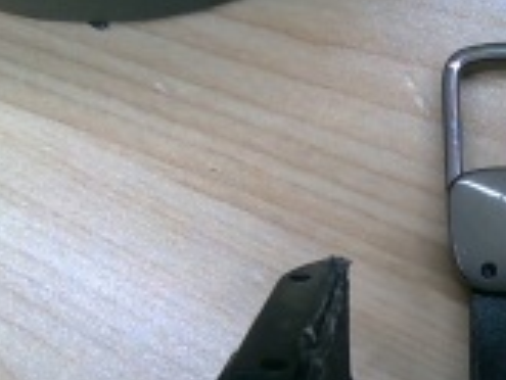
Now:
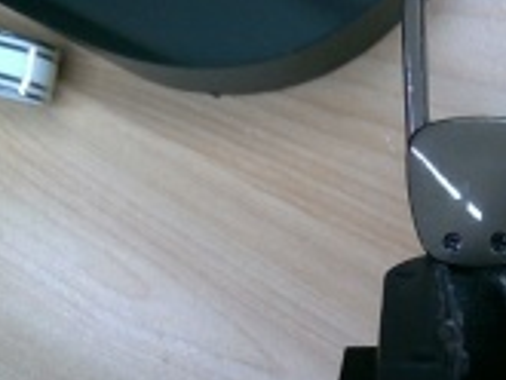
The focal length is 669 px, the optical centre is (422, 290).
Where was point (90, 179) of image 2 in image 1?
out of view
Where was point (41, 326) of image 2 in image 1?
out of view
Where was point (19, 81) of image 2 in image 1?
out of view
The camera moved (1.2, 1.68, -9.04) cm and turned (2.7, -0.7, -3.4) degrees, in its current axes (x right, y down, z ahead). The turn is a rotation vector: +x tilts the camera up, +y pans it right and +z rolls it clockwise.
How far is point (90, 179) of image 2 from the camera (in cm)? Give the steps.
In image 1: out of view, so can't triangulate
Estimated depth ≈ 21.4 cm
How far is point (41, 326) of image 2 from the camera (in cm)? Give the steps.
In image 1: out of view, so can't triangulate
Estimated depth ≈ 21.6 cm
